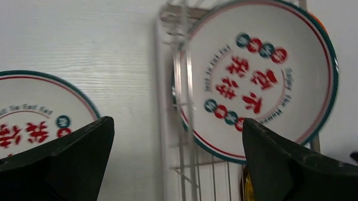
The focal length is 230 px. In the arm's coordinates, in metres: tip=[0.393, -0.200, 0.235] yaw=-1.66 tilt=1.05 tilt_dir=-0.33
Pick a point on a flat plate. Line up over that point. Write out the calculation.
Flat plate: pixel (35, 106)
Where the gripper would land: (126, 123)
Offset right in the picture ≈ -0.121 m
Offset up in the picture ≈ 0.022 m
Picture right, in the arm's axes = (cos(yaw), sin(yaw)) = (cos(-1.66), sin(-1.66)) = (-0.089, -0.996)
Picture up, in the arm's axes = (-sin(yaw), cos(yaw)) = (0.996, -0.089)
Move = offset right × picture right + offset up × picture up = -0.121 × (-0.089, -0.996) + 0.022 × (0.996, -0.089) = (0.033, 0.119) m
New position = tip + move = (0.393, -0.200) + (0.033, 0.119) = (0.426, -0.081) m
Distance to move = √(0.033² + 0.119²) = 0.123 m
Already lined up (within 0.02 m)? 0.123 ≥ 0.02, so no
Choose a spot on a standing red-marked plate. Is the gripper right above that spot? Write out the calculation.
Standing red-marked plate: pixel (261, 79)
Where the gripper would land: (126, 123)
Offset right in the picture ≈ 0.139 m
Offset up in the picture ≈ 0.054 m
Picture right, in the arm's axes = (cos(yaw), sin(yaw)) = (cos(-1.66), sin(-1.66)) = (-0.089, -0.996)
Picture up, in the arm's axes = (-sin(yaw), cos(yaw)) = (0.996, -0.089)
Move = offset right × picture right + offset up × picture up = 0.139 × (-0.089, -0.996) + 0.054 × (0.996, -0.089) = (0.041, -0.143) m
New position = tip + move = (0.393, -0.200) + (0.041, -0.143) = (0.434, -0.343) m
Distance to move = √(0.041² + (-0.143)²) = 0.149 m
Lined up (within 0.02 m)? 0.149 ≥ 0.02, so no
